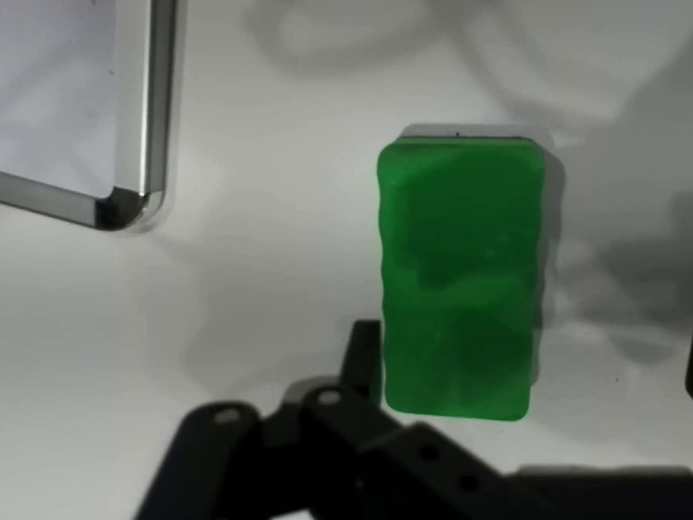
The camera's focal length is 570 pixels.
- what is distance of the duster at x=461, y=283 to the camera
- 20.1 centimeters.
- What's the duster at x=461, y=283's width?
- 5.5 centimeters.
